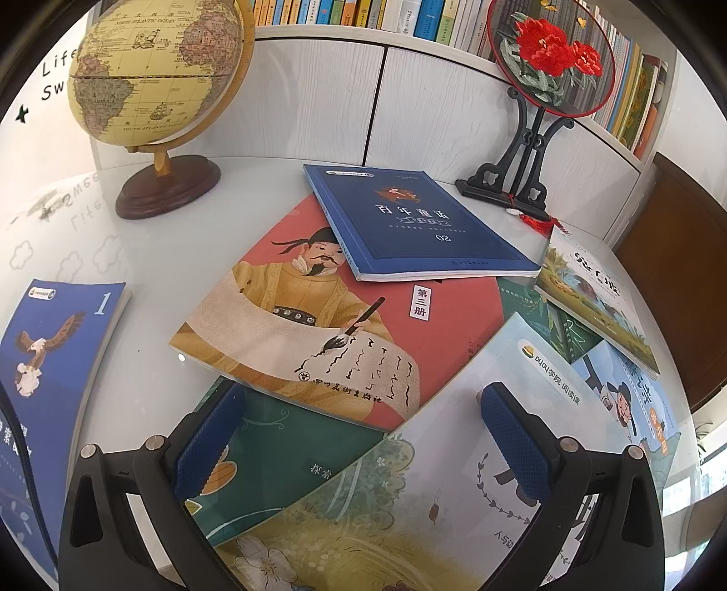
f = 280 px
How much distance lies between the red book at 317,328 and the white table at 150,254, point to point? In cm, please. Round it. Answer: 16 cm.
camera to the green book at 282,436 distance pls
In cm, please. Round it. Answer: 10 cm.
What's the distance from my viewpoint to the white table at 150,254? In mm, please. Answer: 177 mm.
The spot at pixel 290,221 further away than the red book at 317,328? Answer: Yes.
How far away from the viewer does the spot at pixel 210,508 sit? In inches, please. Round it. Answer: 3 in.
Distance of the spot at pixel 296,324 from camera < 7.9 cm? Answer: No.
